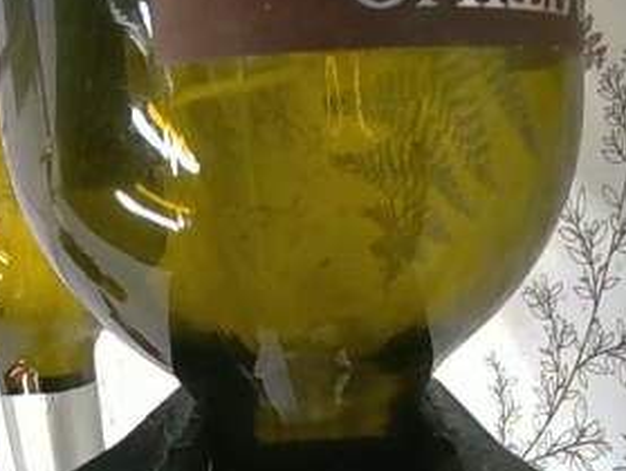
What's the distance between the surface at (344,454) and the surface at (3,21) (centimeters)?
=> ~6.9 centimeters
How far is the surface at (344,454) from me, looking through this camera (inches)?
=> ~4.3 inches
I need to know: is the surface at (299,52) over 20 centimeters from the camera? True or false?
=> False
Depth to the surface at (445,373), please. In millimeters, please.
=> ~224 millimeters
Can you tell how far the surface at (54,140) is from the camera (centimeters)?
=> ~10.6 centimeters
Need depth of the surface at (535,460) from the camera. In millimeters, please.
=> ~199 millimeters
